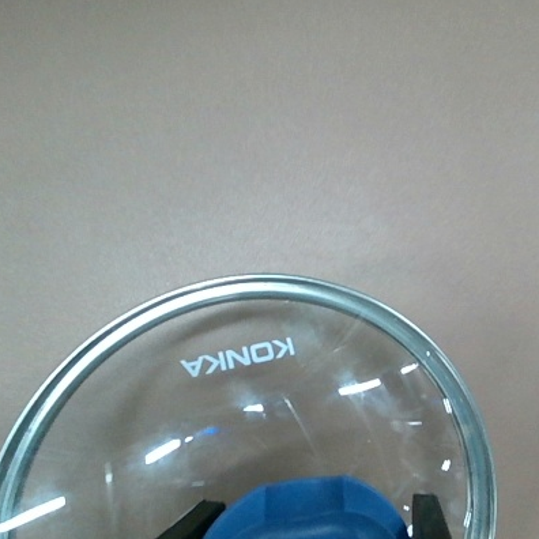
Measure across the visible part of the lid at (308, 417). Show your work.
Physical span ≈ 15.9 cm
Endpoints: (5, 443), (473, 403)
Span in pixels = sqrt((473 - 5)^2 + (443 - 403)^2) = 470 px
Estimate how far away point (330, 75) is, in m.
0.242
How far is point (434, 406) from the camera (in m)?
0.237
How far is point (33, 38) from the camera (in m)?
0.219
